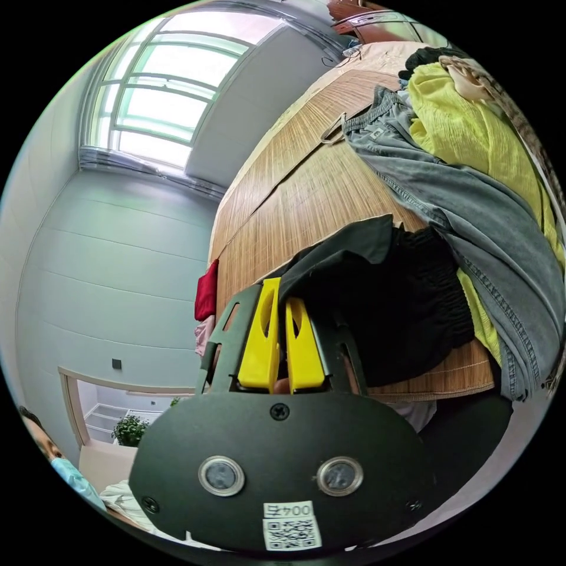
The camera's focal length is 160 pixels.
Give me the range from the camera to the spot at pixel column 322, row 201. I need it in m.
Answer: 0.46
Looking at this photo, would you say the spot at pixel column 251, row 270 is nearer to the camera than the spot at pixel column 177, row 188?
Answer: Yep.
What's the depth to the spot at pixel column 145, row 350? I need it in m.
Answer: 1.32
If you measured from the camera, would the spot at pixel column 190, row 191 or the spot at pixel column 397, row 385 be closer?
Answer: spot at pixel column 397, row 385
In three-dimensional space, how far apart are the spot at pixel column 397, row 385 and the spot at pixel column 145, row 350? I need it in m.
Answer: 2.10
